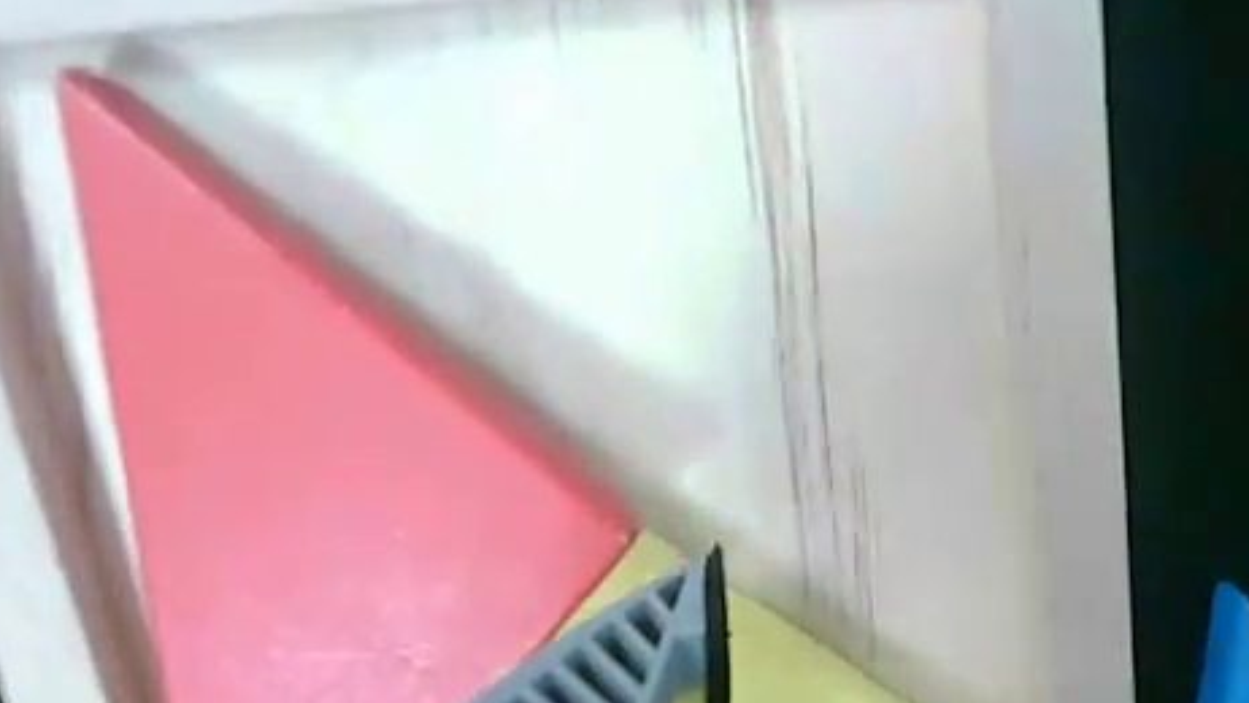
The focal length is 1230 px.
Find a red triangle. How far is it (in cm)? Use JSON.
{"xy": [360, 539], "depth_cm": 12.9}
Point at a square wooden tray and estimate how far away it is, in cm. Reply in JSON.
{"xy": [720, 141], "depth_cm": 12.6}
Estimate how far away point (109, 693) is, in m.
0.130
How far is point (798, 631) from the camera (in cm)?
14.0
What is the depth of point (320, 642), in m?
0.132
